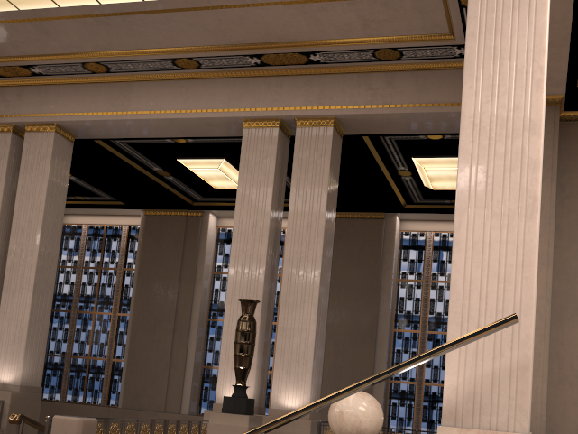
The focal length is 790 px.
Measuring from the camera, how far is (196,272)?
22.1m

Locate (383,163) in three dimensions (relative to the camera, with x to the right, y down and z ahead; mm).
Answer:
(2048, -1136, 17343)

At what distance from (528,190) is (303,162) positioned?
314 inches

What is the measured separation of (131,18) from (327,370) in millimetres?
10385

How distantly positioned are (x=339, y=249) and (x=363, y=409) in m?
14.1

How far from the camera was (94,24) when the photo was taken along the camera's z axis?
14.1 meters

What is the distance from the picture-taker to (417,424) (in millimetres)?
19799

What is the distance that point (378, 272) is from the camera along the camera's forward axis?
806 inches

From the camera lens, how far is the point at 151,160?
61.3ft

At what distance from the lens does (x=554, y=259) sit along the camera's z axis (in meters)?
12.8

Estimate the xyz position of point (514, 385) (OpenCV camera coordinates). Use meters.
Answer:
(1.85, 1.38, 6.38)

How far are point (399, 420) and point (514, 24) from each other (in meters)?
14.6

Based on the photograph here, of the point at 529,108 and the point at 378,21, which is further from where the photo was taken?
the point at 378,21

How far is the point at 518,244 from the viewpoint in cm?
667

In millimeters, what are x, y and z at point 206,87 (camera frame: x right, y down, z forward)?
(-1561, -2411, 15303)

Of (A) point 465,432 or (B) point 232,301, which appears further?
(B) point 232,301

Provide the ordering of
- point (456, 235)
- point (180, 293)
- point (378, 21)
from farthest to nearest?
point (180, 293), point (378, 21), point (456, 235)

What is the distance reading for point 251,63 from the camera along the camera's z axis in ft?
48.5

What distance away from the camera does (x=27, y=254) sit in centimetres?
1577

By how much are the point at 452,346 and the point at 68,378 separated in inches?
754

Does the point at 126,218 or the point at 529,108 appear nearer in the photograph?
the point at 529,108

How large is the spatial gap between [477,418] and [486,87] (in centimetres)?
287

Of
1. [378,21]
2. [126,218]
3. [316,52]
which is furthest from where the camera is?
[126,218]
